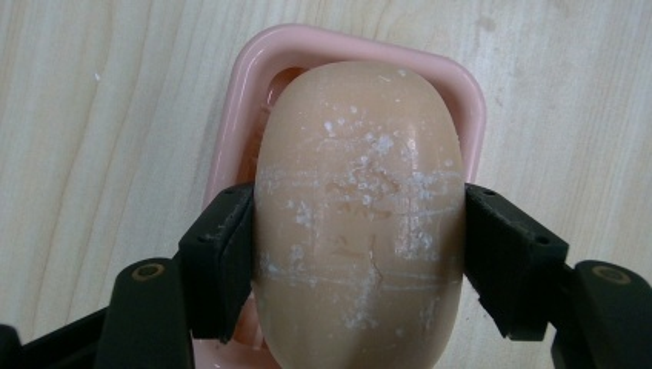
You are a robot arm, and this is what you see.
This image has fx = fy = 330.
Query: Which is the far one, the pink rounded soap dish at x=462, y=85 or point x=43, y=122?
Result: Point x=43, y=122 is more distant.
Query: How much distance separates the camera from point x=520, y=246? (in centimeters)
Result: 6.9 centimeters from the camera.
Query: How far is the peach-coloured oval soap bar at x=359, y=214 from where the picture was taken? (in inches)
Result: That's 2.9 inches.
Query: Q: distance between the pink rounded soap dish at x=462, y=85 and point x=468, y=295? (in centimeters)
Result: roughly 8.9 centimeters
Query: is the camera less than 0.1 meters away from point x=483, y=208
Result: yes
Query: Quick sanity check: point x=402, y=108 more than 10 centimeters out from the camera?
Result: no
